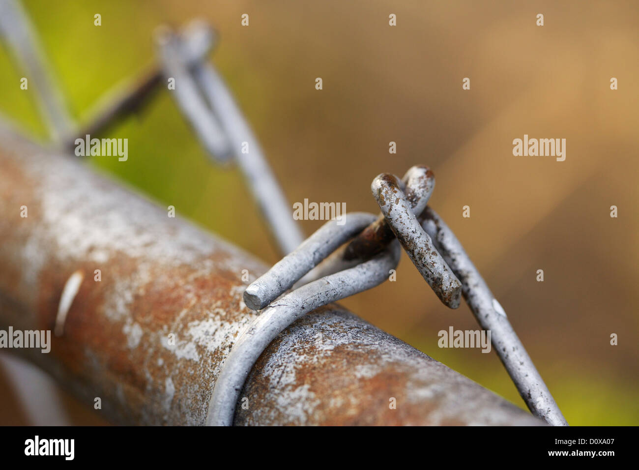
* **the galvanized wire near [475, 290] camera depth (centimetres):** 12.3
